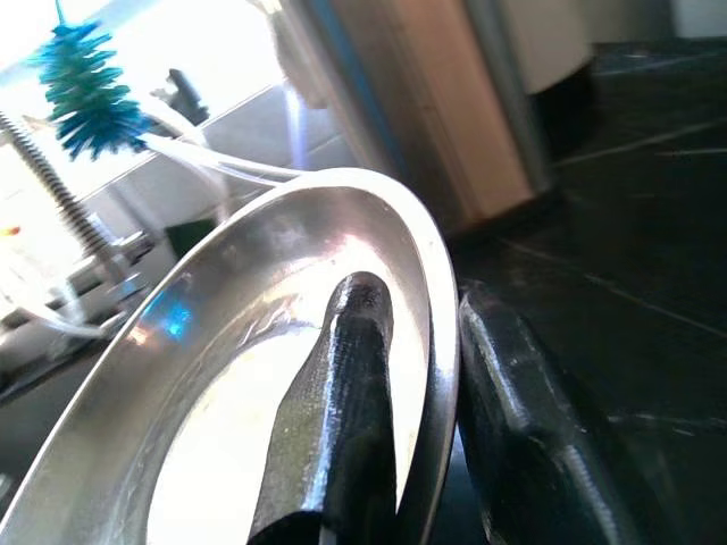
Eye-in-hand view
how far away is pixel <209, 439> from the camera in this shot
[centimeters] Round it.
18 centimeters.
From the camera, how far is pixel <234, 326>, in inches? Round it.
8 inches, roughly.
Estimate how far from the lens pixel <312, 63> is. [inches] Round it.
Looks like 10 inches.
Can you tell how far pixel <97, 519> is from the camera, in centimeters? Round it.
Looks like 18 centimeters.
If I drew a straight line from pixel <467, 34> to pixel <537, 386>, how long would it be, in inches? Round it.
Roughly 8 inches.
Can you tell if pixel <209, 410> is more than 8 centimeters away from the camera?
yep
